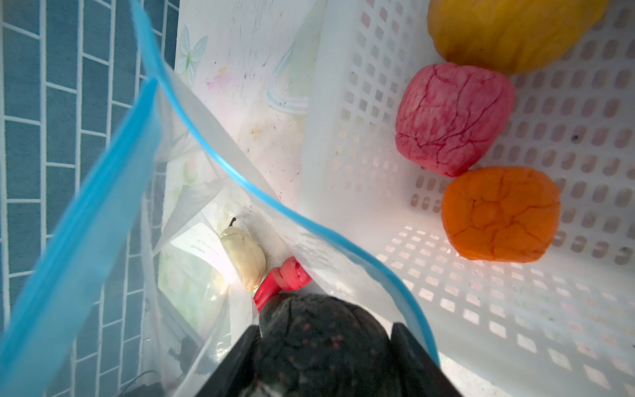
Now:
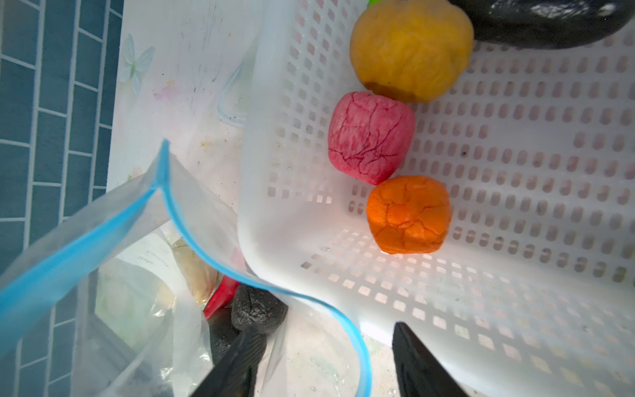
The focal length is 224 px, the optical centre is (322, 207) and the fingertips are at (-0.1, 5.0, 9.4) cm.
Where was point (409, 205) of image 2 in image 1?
[506, 204]
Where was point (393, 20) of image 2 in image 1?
out of view
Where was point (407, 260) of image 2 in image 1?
[491, 268]
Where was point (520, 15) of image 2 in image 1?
out of view
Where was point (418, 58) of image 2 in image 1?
[531, 11]
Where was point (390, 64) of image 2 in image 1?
[487, 24]
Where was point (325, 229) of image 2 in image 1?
[386, 225]
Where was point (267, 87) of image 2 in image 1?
[334, 62]
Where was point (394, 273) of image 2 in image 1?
[464, 278]
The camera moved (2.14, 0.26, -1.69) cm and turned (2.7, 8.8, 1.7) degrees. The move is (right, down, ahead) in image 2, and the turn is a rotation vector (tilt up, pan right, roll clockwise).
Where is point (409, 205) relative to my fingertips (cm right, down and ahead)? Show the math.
In image 1: (506, 204)
Lens distortion: small
Without the rotation = (506, 204) rotated by (-2.7, -8.8, -1.7) degrees = (454, 210)
Disparity in x = 454 - 409 = 45 px
Pixels from centre = 454 - 322 = 132 px
Depth = (focal length * move right - pixels from centre * move ahead) / disparity = (224 * 2.14 - 132 * (-1.69)) / 45 = (479.36 - (-223.08)) / 45 = 702.44 / 45 = 15.6 cm
Right of the camera = (x - centre x) * depth / focal length = (409 - 322) * 15.6 / 224 = 6.1 cm
Down from the camera = (y - centre y) * depth / focal length = (205 - 207) * 15.6 / 224 = -0.1 cm
From the fingertips = (right, down, depth) - fingertips = (6.1, -0.1, 15.6) - (-0.1, 5.0, 9.4) = (6.2, -5.1, 6.2) cm
Between the fingers? no
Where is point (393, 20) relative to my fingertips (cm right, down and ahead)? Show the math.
In image 1: out of view, so can't triangulate
Depth by eye ≈ 15.0 cm
Right of the camera ≈ 4.7 cm
Down from the camera ≈ -11.7 cm
From the fingertips = (right, down, depth) - fingertips = (4.7, -11.7, 15.0) - (-0.1, 5.0, 9.4) = (4.8, -16.7, 5.6) cm
Between the fingers? no
